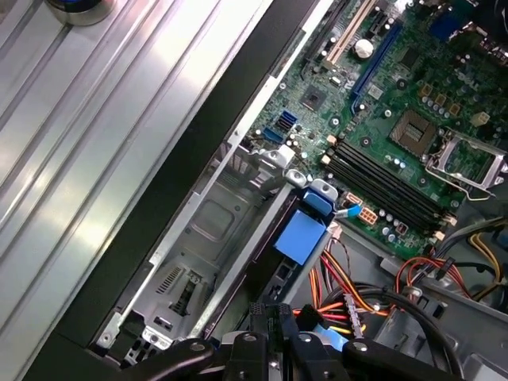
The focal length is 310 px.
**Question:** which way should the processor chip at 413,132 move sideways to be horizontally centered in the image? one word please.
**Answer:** Left.

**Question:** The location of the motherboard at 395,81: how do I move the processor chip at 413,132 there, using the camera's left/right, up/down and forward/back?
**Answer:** 0.019 m left, then 0.057 m up, then 0.001 m forward.

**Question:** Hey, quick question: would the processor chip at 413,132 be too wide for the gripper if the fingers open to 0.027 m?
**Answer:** Yes.

